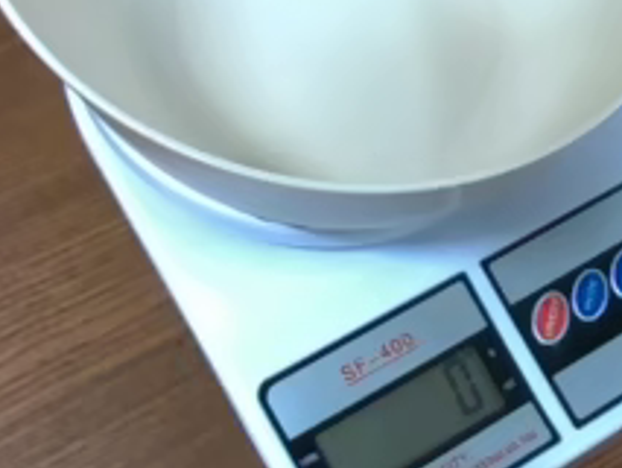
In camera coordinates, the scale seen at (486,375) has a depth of two hundred sixty-two millimetres.
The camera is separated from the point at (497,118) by two hundred sixty-three millimetres.
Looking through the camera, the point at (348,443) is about two hundred fifty-four millimetres away.
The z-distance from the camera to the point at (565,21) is two hundred sixty-five millimetres.
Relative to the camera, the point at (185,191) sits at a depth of two hundred sixty-four millimetres.
